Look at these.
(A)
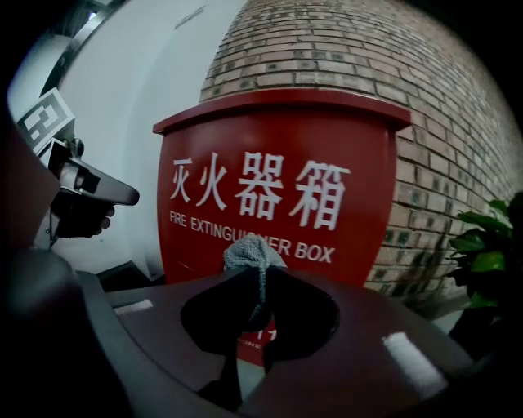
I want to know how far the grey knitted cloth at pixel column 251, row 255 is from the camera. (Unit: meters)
0.104m

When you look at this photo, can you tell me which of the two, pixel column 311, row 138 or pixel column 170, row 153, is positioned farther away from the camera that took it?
pixel column 170, row 153

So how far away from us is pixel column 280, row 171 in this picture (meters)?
0.116m

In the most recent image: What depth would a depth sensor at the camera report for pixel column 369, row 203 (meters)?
0.095m

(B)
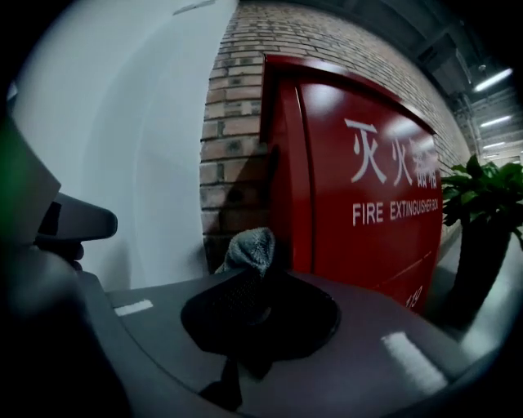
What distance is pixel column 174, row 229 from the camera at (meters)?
0.182m

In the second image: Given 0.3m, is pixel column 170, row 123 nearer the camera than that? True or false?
true

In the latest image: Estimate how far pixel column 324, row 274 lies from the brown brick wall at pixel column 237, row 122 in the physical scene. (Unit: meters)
0.352m

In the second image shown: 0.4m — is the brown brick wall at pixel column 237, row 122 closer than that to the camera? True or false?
true

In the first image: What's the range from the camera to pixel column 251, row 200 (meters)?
0.128m

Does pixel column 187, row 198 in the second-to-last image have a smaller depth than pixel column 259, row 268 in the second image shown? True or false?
false

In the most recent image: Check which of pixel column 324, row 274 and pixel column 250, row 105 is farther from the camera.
pixel column 250, row 105

